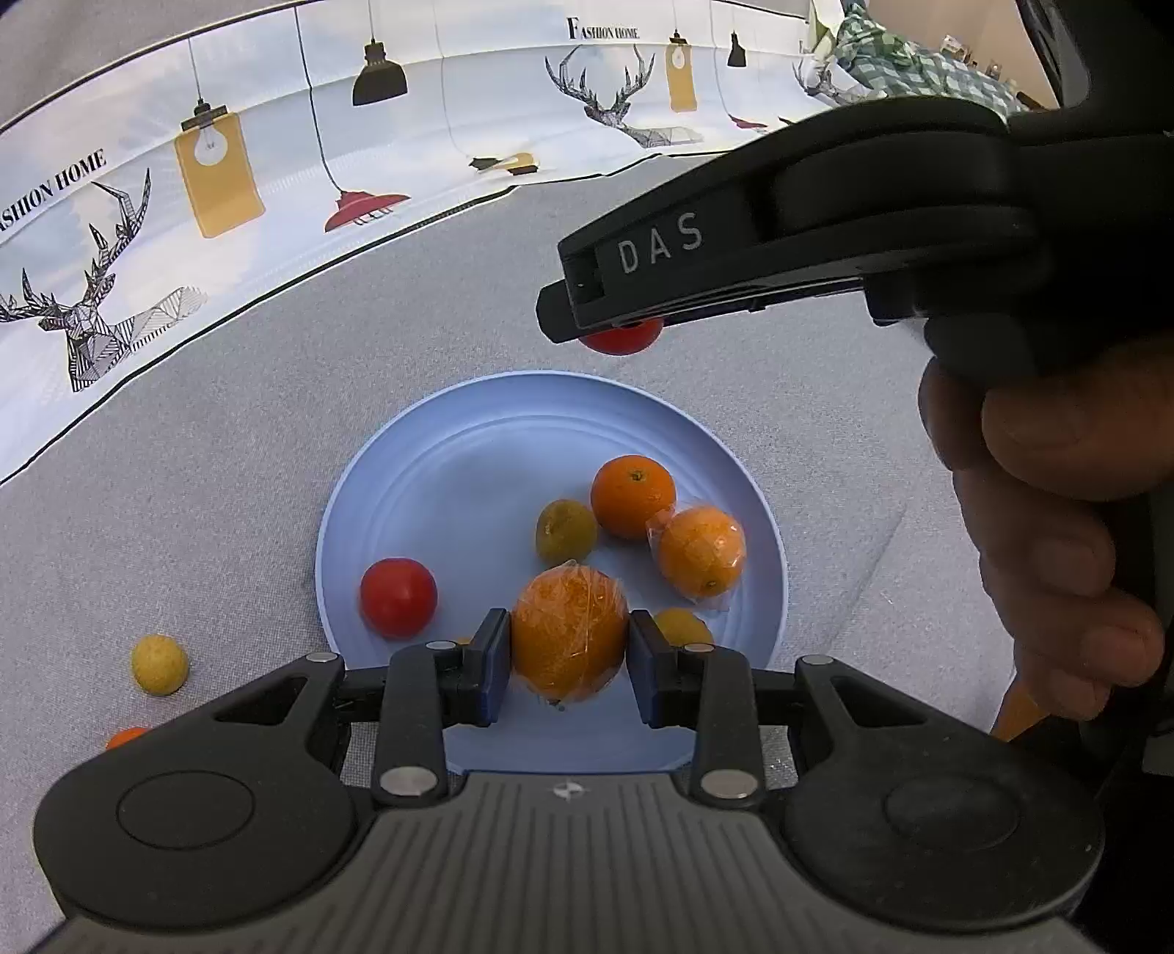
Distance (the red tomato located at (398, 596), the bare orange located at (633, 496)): 10.4 cm
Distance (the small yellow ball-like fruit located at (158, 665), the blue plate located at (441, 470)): 15.8 cm
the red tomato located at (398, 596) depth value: 19.5 cm
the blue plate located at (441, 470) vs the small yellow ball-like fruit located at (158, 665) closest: The small yellow ball-like fruit
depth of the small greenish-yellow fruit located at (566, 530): 22.2 cm
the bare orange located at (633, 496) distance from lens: 23.0 cm
